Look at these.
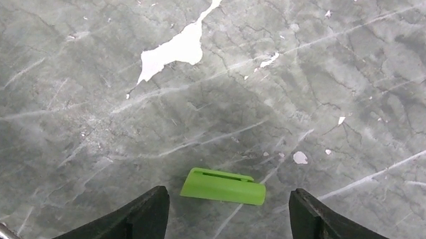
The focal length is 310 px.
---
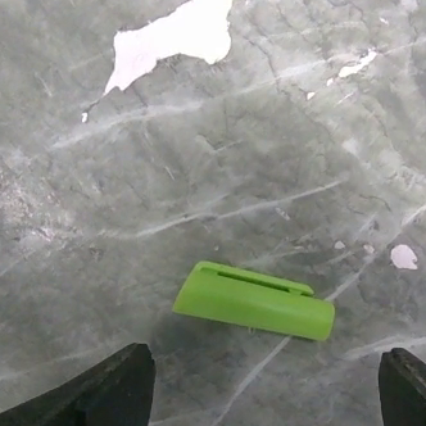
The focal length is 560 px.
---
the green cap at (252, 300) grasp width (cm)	1.5
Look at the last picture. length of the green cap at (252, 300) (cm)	4.1
